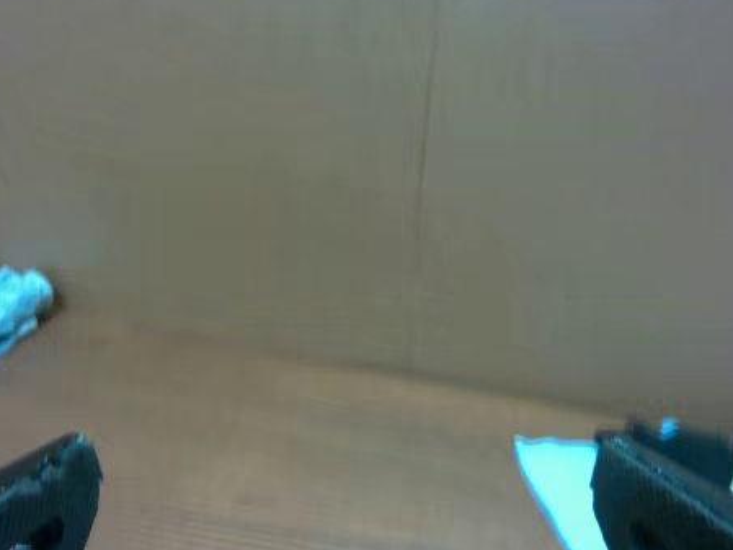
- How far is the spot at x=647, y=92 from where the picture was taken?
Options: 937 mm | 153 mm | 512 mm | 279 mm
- 512 mm
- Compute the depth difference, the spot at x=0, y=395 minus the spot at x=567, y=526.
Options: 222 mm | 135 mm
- 135 mm
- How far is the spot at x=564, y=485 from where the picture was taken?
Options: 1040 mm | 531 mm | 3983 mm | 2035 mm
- 531 mm
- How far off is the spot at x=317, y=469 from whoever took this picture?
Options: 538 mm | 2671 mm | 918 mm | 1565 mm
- 538 mm
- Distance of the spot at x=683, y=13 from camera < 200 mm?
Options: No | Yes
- No
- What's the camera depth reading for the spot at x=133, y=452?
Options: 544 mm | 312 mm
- 544 mm
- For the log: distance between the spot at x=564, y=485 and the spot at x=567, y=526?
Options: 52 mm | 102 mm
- 52 mm
